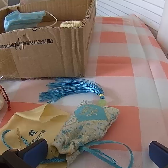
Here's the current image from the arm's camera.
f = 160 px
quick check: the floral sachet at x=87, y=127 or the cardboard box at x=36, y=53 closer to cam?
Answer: The floral sachet
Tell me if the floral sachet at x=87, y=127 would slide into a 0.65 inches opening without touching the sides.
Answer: No
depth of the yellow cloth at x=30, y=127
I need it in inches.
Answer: Around 6 inches
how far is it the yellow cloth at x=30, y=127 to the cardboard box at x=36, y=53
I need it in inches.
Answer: Around 4 inches
